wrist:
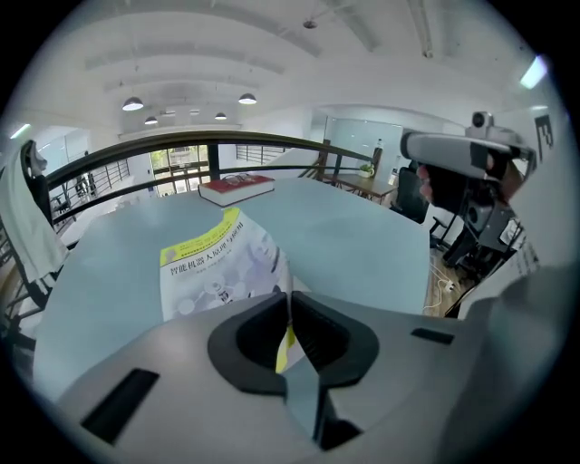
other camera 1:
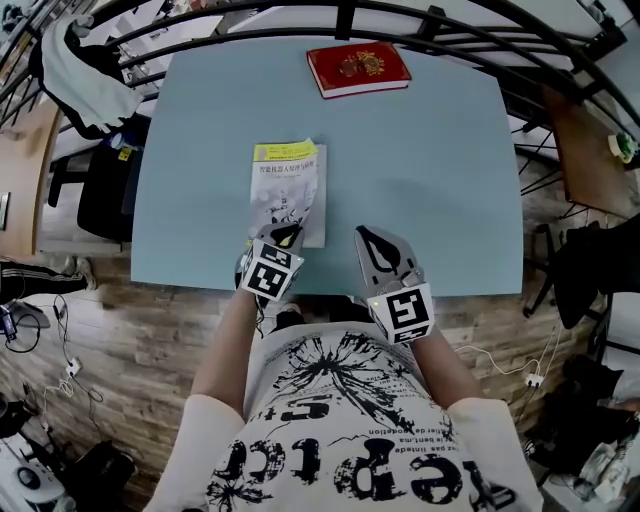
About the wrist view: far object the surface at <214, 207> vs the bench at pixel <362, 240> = surface at <214, 207>
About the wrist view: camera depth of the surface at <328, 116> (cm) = 403.9
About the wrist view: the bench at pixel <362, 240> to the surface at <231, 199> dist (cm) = 42.9
